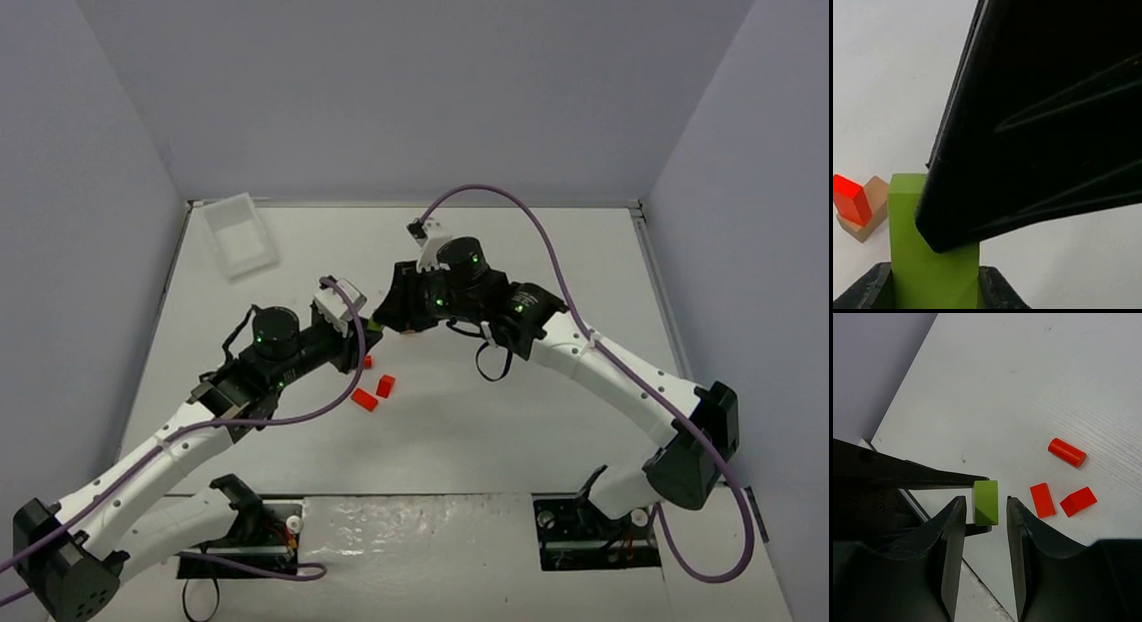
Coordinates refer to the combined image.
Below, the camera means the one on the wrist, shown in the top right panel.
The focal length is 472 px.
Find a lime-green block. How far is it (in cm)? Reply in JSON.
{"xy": [933, 270], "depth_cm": 13.1}
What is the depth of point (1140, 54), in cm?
8.5
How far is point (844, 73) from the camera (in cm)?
48.2
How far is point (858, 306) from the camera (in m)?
0.106
